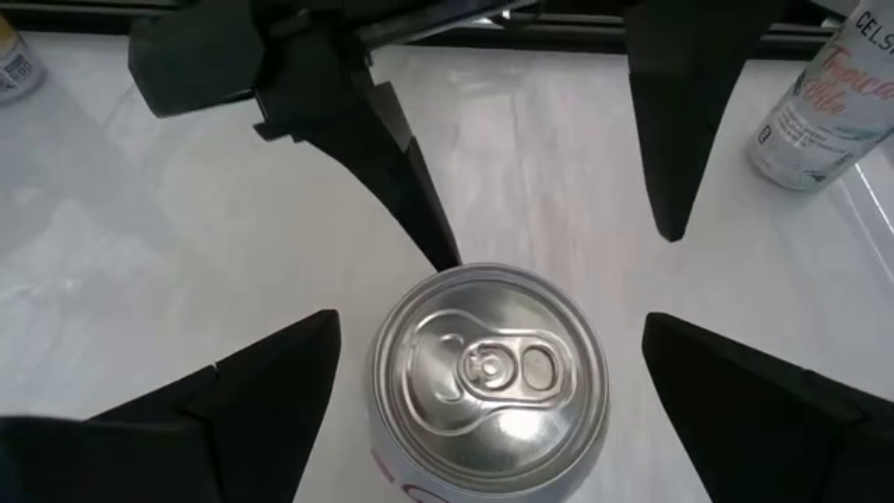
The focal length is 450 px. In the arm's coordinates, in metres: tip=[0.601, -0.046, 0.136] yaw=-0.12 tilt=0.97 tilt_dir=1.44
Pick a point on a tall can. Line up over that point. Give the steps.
Tall can: pixel (830, 119)
Where the gripper would land: (496, 335)
Offset right in the image ≈ 0.204 m
Offset up in the image ≈ 0.162 m
Image right, in the arm's axes = (cos(yaw), sin(yaw)) = (cos(-0.12), sin(-0.12)) = (0.993, -0.120)
Image up, in the arm's axes = (-sin(yaw), cos(yaw)) = (0.120, 0.993)
Move = offset right × image right + offset up × image up = 0.204 × (0.993, -0.120) + 0.162 × (0.120, 0.993) = (0.222, 0.136) m
New position = tip + move = (0.601, -0.046) + (0.222, 0.136) = (0.823, 0.090) m
Distance to move = √(0.222² + 0.136²) = 0.260 m
Lined up before the move (within 0.02 m)? 0.260 ≥ 0.02, so no
